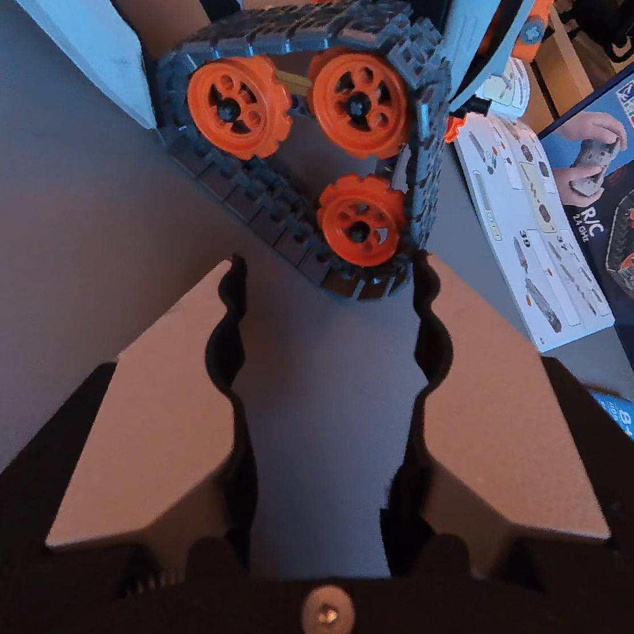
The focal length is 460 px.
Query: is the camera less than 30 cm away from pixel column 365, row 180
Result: yes
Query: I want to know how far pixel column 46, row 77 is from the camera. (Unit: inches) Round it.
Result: 6 in
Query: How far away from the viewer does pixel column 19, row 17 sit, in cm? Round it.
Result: 15 cm
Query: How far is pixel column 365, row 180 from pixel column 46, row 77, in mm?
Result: 109 mm
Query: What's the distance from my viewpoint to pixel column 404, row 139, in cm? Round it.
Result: 13 cm
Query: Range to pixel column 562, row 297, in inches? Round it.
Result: 12 in
